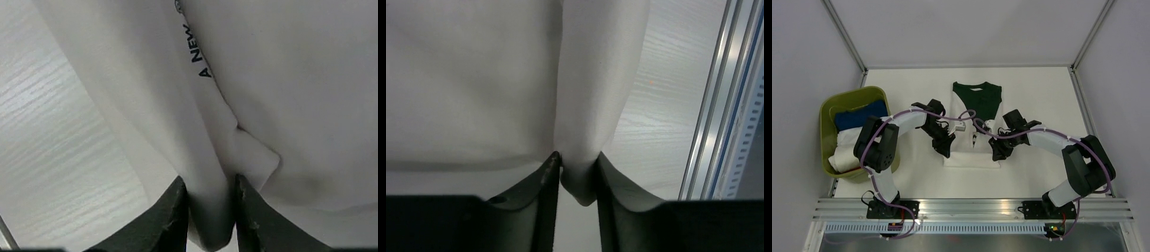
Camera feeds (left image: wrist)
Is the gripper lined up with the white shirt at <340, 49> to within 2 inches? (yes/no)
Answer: No
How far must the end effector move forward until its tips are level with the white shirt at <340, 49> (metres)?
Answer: 0.032 metres.
